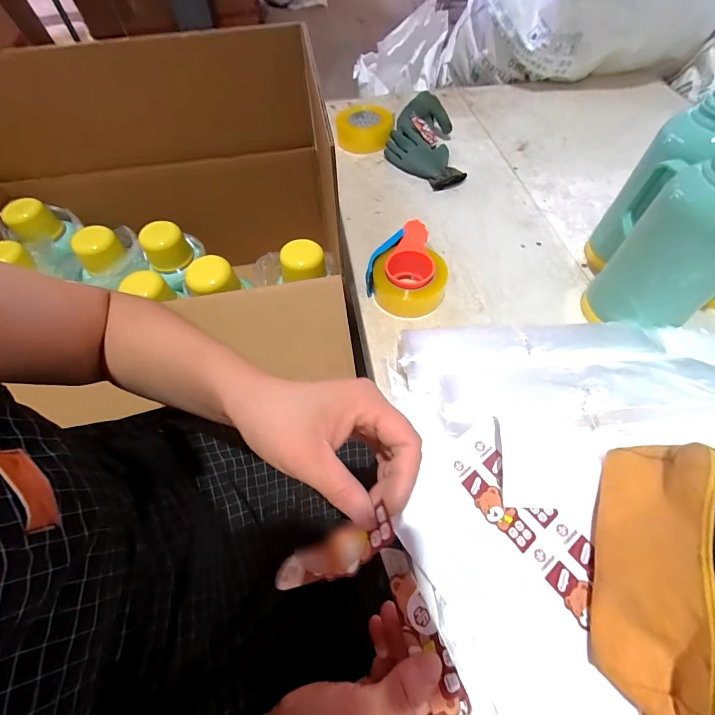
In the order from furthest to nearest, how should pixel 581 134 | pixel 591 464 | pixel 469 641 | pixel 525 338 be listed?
pixel 581 134 > pixel 525 338 > pixel 591 464 > pixel 469 641

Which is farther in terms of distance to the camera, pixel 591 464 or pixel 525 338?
pixel 525 338

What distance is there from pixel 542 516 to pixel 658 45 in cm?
127.6

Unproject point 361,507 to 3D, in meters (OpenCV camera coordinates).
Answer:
(0.002, 0.089, 0.213)

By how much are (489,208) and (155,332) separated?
0.674m

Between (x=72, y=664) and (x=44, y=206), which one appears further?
(x=44, y=206)

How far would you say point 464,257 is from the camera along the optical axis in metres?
0.658

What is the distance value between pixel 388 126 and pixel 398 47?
38.6 centimetres

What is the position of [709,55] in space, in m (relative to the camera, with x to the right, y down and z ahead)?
(0.912, -0.781, 0.928)

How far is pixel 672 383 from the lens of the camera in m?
0.410

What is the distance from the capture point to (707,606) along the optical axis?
25.9 centimetres

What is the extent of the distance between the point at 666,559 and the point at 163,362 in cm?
43.9

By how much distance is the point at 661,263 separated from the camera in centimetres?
46.4

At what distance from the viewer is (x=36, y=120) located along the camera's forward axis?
0.709 metres

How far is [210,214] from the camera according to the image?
91.2 centimetres

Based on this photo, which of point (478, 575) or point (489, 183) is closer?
point (478, 575)

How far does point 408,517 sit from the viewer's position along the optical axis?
37.4 cm

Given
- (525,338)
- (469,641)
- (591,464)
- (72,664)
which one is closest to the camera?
(72,664)

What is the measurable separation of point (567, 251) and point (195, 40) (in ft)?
2.484

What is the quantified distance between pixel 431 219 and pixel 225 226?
1.803ft

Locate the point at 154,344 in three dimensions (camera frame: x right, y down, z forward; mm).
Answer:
(-171, -11, 302)

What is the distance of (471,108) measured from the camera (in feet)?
3.051

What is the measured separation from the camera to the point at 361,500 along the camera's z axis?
0.214 metres
